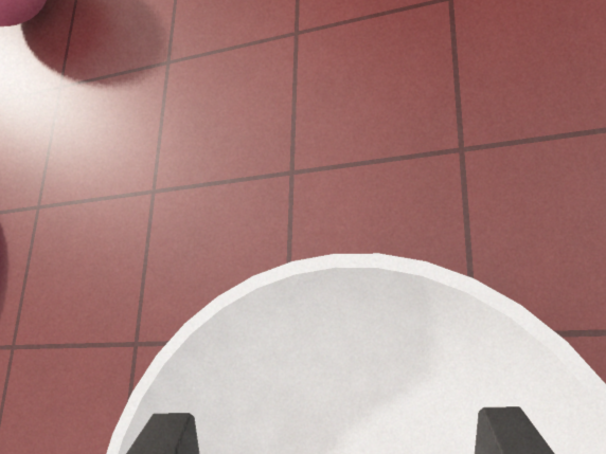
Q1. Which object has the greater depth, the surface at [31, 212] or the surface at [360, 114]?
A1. The surface at [31, 212]

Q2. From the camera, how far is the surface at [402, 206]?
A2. 13.4 centimeters

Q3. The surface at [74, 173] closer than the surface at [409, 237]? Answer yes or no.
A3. No

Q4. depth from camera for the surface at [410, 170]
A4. 13.6 centimeters

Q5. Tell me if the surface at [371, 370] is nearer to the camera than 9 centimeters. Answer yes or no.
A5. No

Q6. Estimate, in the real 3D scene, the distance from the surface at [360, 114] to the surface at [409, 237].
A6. 3.9 centimeters

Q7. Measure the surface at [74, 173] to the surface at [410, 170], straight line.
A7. 11.6 centimeters

